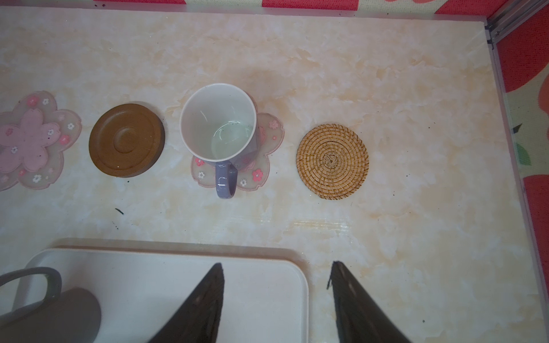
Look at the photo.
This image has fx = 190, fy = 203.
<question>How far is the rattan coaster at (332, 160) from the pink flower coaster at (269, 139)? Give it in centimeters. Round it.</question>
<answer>10 cm.</answer>
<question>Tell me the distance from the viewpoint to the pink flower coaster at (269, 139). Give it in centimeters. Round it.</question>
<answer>30 cm.</answer>
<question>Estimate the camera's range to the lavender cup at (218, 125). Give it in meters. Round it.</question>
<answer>0.29 m.</answer>
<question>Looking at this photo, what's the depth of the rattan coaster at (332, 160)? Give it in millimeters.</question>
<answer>294 mm.</answer>
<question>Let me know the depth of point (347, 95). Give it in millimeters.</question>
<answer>321 mm.</answer>
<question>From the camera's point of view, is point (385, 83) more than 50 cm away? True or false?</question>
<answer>False.</answer>
